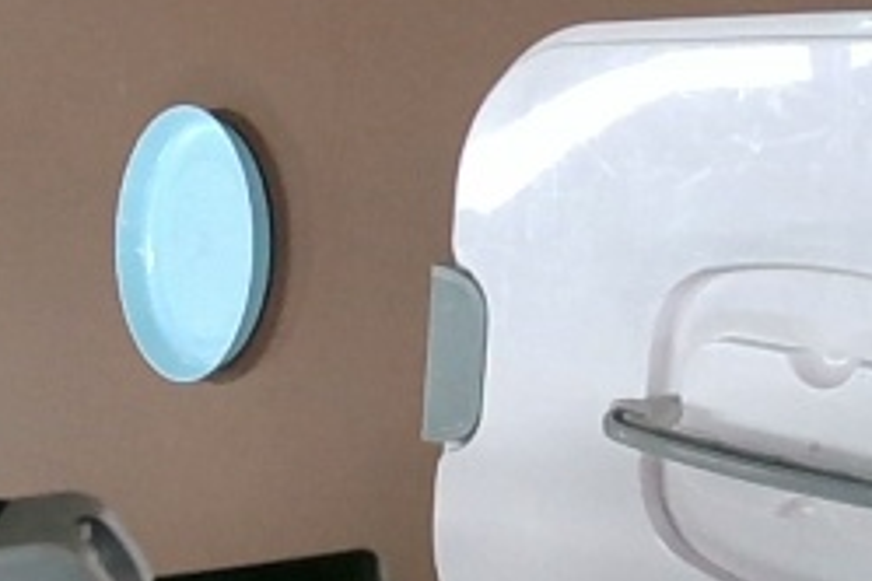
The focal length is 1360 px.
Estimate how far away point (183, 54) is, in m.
0.95
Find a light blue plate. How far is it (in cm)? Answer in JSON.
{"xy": [190, 194], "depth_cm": 92.1}
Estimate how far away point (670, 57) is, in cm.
42.0
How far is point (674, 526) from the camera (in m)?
0.42
